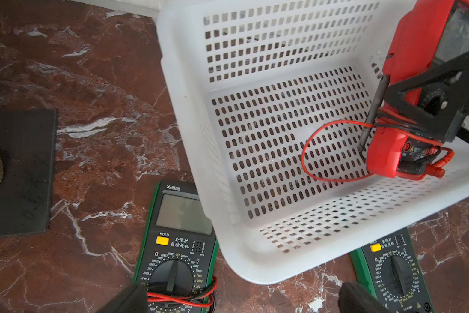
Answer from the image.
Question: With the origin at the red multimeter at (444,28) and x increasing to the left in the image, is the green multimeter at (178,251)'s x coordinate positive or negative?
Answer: Positive

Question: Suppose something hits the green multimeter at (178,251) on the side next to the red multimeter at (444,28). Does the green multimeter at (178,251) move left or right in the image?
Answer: Left

